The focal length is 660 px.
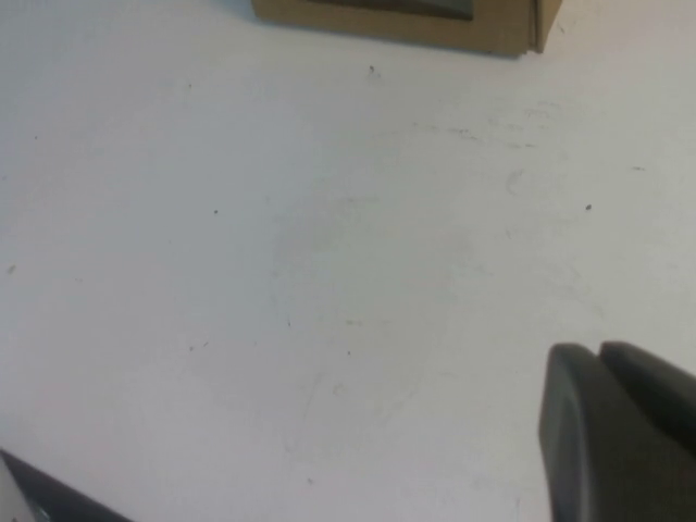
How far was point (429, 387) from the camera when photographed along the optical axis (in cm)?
43.8

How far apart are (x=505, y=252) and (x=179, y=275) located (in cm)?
25.5

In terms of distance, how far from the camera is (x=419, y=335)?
459 millimetres

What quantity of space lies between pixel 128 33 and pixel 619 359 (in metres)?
0.706

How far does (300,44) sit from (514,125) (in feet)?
0.744

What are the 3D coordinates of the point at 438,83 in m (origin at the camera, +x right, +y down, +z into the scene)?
(0.086, -0.161, 0.571)

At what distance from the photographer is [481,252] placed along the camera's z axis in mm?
484

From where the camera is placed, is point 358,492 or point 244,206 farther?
point 244,206

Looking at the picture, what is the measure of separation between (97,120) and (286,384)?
1.162 ft

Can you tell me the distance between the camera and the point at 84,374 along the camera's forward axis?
0.505 metres

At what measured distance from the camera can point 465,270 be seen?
480 mm

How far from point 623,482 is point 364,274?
42.7 centimetres

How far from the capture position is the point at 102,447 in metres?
0.470

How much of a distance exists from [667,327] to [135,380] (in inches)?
14.62

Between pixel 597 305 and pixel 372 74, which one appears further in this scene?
pixel 372 74

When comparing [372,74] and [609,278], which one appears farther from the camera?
[372,74]

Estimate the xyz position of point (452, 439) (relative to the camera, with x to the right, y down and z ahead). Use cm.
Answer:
(7.2, 10.8, 41.6)

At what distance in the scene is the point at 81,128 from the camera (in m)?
0.646

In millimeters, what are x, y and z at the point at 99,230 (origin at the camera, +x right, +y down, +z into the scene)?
(-208, -33, 573)

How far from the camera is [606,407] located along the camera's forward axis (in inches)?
3.41

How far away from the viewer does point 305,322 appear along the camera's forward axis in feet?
1.586
